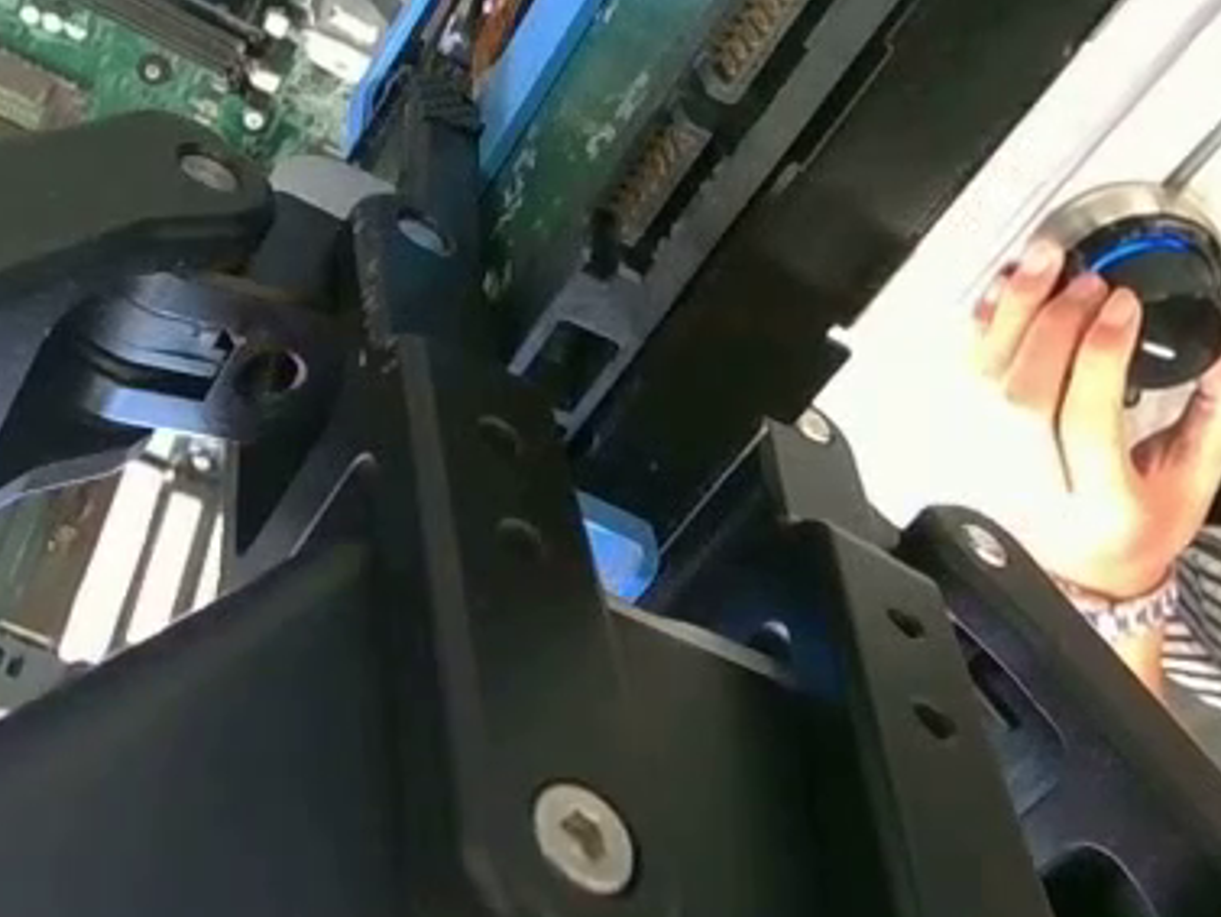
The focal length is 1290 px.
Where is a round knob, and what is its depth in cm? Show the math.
Position in the image: (1135, 234)
Opposite edges: (1099, 189), (1210, 368)
Span in pixels = √((1210 - 1099)² + (368 - 189)²) = 211 px
True span ≈ 7.6 cm
Depth = focal length × true span / span in pixels = 1290 × 7.6 / 211 = 46.5 cm
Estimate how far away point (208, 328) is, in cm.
10.6
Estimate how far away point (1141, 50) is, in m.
0.457
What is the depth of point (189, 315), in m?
0.105
